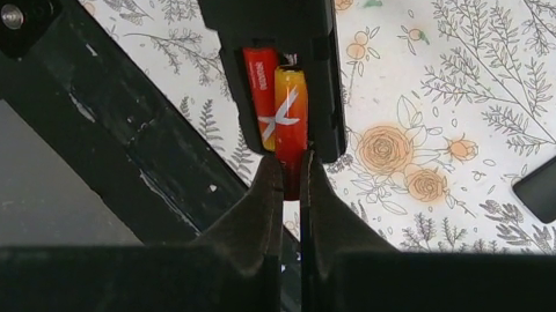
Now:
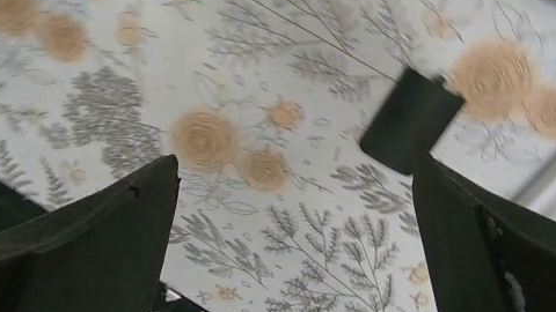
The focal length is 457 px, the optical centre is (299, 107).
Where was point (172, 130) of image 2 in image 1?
[362, 133]
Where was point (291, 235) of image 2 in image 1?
[427, 239]
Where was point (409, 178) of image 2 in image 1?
[542, 224]
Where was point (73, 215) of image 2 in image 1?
on the gripper
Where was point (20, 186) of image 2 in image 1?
[211, 139]
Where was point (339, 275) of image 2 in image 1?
hidden
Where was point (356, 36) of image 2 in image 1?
[546, 107]
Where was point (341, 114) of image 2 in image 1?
[507, 162]
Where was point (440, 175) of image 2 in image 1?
on the gripper
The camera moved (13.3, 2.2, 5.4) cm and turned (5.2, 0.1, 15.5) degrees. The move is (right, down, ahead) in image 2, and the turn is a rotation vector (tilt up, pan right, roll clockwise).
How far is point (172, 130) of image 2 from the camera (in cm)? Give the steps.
Match in image 1: (362, 133)
Lens distortion: small
With the camera's turn undone = (362, 133) rotated by (-5.2, -0.1, -15.5) degrees = (372, 157)
Disparity in x = 372 - 172 = 200 px
Pixels from centre = 372 - 299 = 73 px
Depth = (focal length * move right - pixels from centre * move ahead) / disparity = (457 * 13.3 - 73 * 5.4) / 200 = (6078.1 - 394.2) / 200 = 5683.9 / 200 = 28.4 cm
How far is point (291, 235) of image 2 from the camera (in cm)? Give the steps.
Match in image 1: (427, 239)
Lens distortion: small
With the camera's turn undone = (427, 239) rotated by (-5.2, -0.1, -15.5) degrees = (467, 244)
Disparity in x = 467 - 291 = 176 px
Pixels from centre = 467 - 299 = 168 px
Depth = (focal length * move right - pixels from centre * move ahead) / disparity = (457 * 13.3 - 168 * 5.4) / 176 = (6078.1 - 907.2) / 176 = 5170.9 / 176 = 29.4 cm
